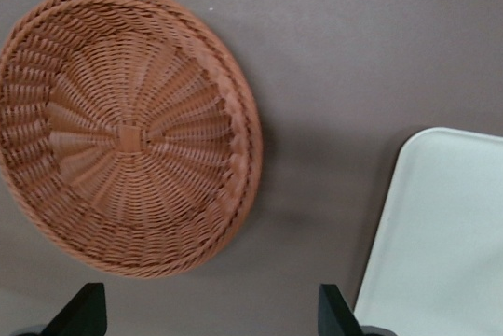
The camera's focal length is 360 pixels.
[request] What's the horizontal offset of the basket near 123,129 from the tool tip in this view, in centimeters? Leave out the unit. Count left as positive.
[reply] 11.6
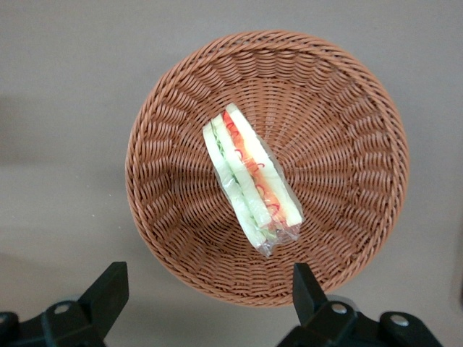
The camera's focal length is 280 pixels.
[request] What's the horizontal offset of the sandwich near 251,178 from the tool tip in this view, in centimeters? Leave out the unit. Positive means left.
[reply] -2.8
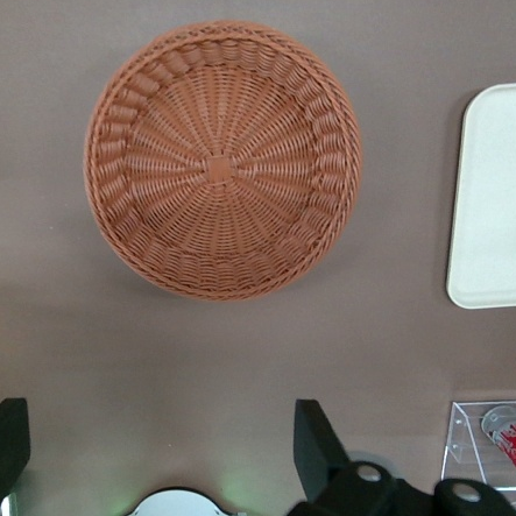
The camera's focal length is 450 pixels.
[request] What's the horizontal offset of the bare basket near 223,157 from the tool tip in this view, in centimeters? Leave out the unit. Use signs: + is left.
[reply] -4.2
